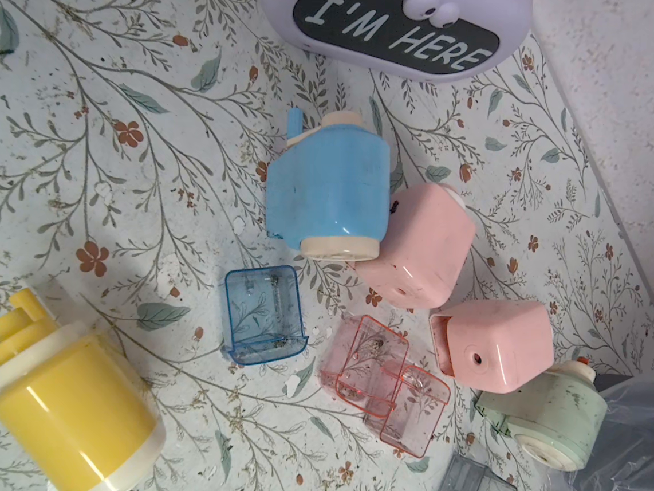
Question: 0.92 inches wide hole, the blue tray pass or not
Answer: No.

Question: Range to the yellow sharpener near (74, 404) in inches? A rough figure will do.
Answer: About 6 inches.

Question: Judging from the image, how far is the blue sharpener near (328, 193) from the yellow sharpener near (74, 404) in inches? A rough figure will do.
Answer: About 6 inches, straight-line.

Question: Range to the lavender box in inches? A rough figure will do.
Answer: About 10 inches from the camera.

